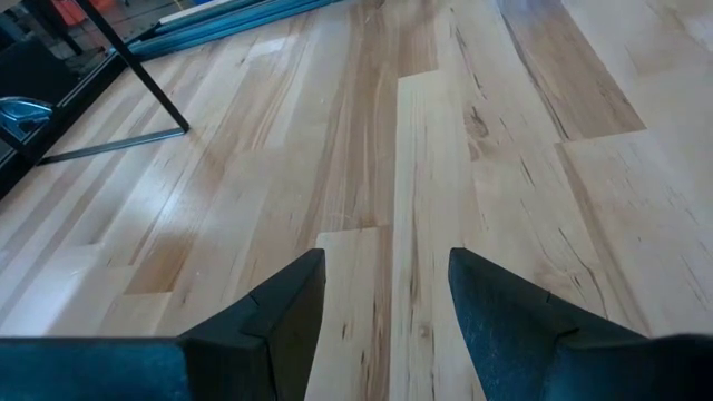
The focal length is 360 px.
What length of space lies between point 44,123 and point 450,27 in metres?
0.466

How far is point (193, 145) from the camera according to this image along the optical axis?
0.317 metres

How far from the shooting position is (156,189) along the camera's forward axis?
28.8 centimetres

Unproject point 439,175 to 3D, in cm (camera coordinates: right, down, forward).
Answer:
(4.6, -1.6, 20.6)

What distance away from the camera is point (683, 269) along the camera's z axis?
137 millimetres

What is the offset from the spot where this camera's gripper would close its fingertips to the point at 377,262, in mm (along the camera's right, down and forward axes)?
(-1, 10, 72)

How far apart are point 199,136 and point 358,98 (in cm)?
15.0

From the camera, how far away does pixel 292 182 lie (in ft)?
0.796

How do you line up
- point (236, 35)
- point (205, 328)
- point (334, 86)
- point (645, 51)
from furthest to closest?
point (236, 35) → point (334, 86) → point (645, 51) → point (205, 328)

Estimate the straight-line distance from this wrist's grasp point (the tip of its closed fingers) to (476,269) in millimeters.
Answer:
28

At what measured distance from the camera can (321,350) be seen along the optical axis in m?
0.161

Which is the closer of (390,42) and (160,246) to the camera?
(160,246)

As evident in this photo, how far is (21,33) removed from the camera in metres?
3.077

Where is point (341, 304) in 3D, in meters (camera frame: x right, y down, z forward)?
(-0.008, 0.048, 0.173)

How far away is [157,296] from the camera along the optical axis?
0.212 m

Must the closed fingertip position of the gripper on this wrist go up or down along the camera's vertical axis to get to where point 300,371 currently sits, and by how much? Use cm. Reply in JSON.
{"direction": "down", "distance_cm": 1.7}

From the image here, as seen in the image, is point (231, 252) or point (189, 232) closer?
point (231, 252)

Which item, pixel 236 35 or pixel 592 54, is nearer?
pixel 592 54

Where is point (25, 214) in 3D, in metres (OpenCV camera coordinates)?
(-0.307, 0.010, 0.328)

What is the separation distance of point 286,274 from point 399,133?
6.88 inches

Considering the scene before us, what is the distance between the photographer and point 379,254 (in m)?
0.184

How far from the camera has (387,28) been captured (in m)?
0.351

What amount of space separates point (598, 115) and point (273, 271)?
0.656 ft

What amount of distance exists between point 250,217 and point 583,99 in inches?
8.48

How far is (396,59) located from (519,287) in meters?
0.269

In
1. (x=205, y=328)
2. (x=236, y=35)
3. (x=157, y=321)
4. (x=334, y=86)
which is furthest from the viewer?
(x=236, y=35)

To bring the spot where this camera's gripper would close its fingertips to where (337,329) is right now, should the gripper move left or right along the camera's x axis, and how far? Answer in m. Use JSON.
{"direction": "left", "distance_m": 0.020}
